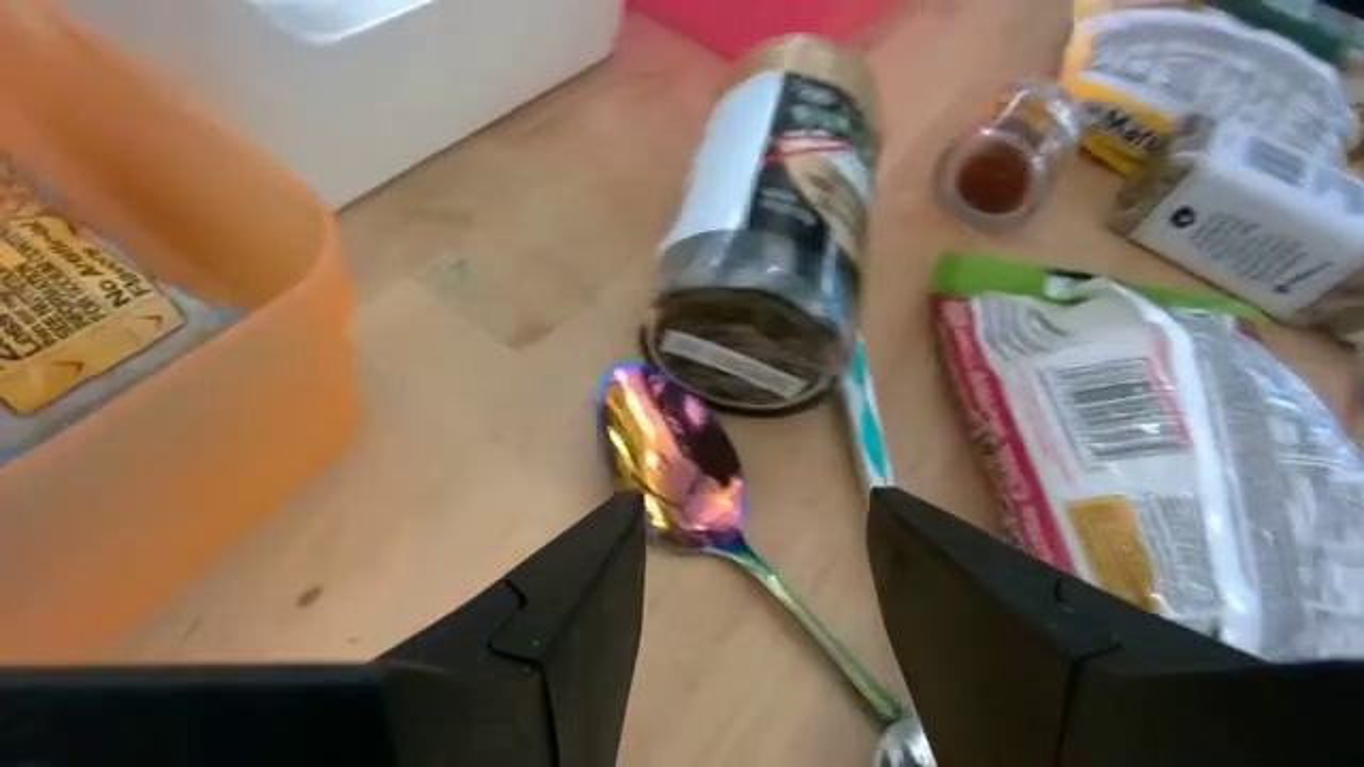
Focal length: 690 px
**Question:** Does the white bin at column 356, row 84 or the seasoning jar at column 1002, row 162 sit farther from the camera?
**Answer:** seasoning jar

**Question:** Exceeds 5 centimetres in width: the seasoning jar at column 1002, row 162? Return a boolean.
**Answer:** False

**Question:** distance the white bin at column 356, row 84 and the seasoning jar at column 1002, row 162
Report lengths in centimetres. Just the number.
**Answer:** 21.5

